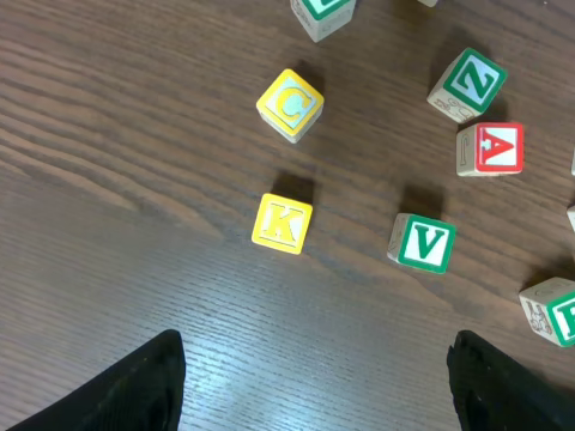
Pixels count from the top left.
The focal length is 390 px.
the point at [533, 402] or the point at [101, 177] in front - the point at [533, 402]
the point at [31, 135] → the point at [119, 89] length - 6.5 cm
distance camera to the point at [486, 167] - 22.3 cm
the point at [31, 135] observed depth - 26.6 cm
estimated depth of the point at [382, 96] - 25.5 cm
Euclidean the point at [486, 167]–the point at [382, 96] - 8.1 cm
